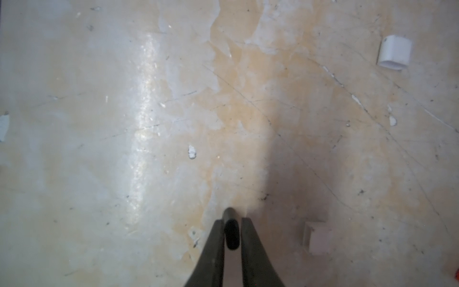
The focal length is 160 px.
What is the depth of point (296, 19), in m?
0.104
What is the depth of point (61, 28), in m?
0.089
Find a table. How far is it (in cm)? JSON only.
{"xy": [99, 124], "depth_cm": 9.4}
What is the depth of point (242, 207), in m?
0.108
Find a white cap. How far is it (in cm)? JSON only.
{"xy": [395, 52], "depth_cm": 10.6}
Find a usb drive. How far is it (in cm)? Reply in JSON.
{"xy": [231, 233], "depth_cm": 9.1}
